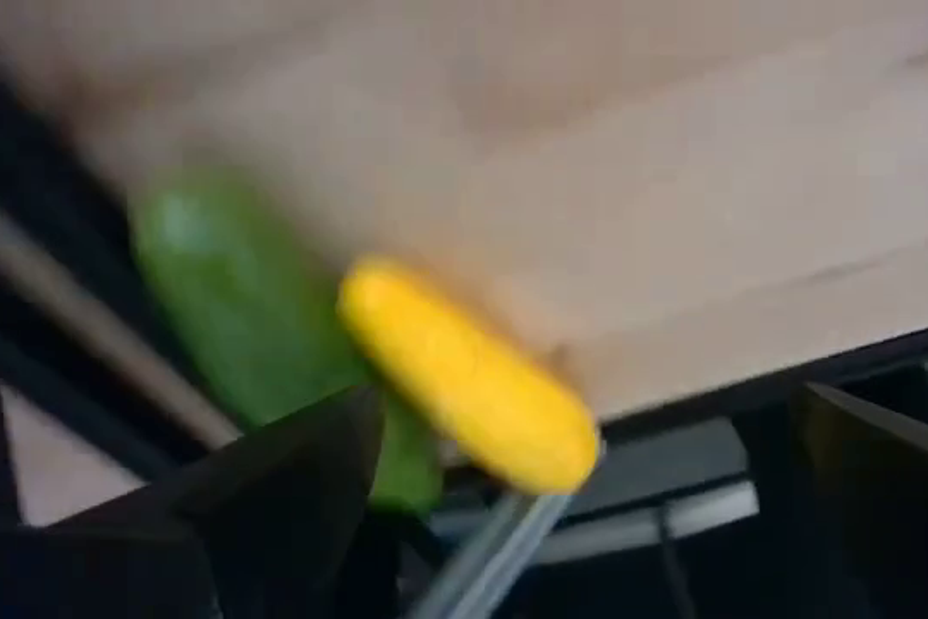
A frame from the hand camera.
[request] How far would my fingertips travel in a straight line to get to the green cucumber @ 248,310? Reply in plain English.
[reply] From the end effector fingertips to the green cucumber @ 248,310 it is 12.1 cm.
